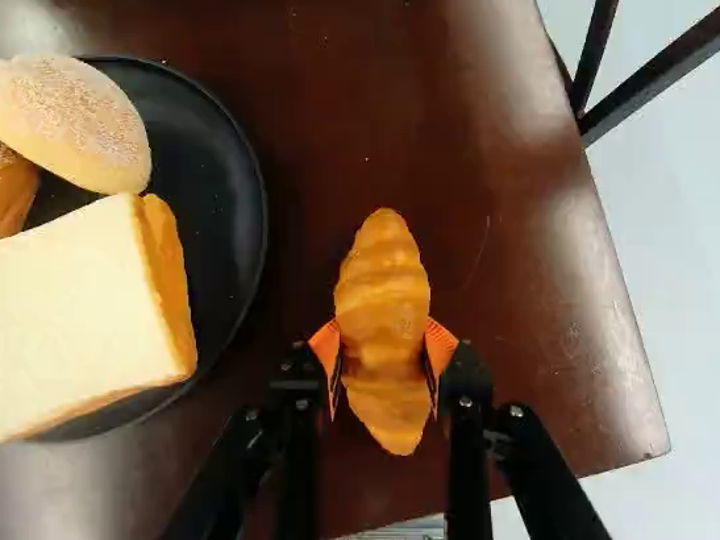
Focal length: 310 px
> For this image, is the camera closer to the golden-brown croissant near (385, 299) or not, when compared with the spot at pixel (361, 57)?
Yep.
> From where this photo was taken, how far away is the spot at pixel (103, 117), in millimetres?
Close to 188 mm.
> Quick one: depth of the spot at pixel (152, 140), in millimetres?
The depth is 238 mm.
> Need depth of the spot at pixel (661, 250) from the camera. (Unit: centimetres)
91.0 cm from the camera.
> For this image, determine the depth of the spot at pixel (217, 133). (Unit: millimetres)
It's roughly 228 mm from the lens.
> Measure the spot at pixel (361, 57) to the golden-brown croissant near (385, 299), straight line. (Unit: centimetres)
They're about 19.5 cm apart.
